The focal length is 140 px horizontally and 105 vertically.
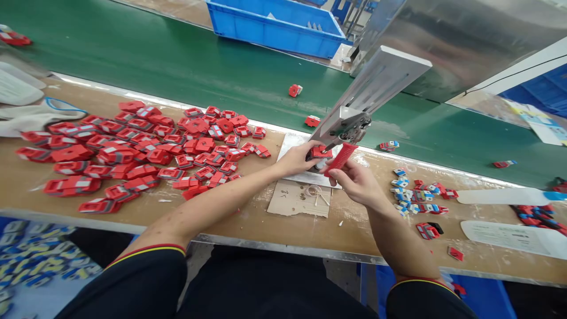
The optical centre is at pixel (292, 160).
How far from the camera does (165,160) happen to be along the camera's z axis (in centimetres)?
32.6

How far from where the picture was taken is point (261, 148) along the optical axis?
375 mm

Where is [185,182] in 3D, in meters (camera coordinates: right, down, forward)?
(-0.229, 0.062, 0.298)

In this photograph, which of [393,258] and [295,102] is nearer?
[393,258]

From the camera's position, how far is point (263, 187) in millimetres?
286

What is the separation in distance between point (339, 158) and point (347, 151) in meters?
0.023

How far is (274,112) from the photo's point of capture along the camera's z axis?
0.505 m

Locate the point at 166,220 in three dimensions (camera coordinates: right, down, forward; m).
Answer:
(-0.186, 0.118, 0.206)

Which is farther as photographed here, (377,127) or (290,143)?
(377,127)

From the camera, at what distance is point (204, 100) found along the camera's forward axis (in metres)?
0.461

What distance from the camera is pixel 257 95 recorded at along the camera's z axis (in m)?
0.521

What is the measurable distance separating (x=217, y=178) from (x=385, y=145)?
1.849ft

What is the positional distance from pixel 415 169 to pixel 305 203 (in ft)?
1.340

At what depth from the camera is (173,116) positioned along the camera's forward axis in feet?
1.364

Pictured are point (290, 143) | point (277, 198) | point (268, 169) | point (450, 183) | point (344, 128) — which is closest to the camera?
point (344, 128)

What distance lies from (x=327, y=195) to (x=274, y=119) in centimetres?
38.4

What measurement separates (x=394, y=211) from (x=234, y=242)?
1.072ft

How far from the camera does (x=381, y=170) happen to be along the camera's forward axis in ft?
1.524

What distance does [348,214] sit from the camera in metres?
0.375

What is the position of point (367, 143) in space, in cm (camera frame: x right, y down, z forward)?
(29.6, -8.8, 53.6)

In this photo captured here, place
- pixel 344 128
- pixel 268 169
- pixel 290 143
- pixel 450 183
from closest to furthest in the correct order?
1. pixel 344 128
2. pixel 268 169
3. pixel 290 143
4. pixel 450 183

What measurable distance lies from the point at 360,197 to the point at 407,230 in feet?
0.375

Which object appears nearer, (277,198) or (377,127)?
(277,198)
